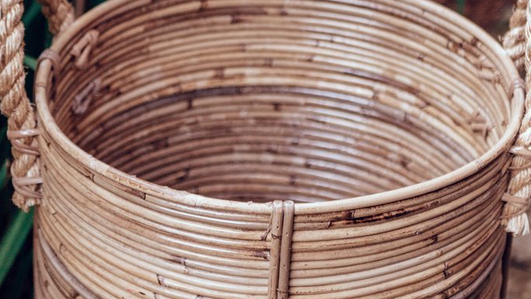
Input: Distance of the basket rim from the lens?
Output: 1.40 metres
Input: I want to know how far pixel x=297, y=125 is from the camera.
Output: 1.86 metres
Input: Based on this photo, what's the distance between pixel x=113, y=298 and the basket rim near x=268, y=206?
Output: 0.17 metres
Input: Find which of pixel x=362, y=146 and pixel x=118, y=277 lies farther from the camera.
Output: pixel x=362, y=146
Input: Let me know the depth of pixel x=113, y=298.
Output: 1.49 metres
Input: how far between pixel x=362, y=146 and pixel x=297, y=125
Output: 0.07 metres
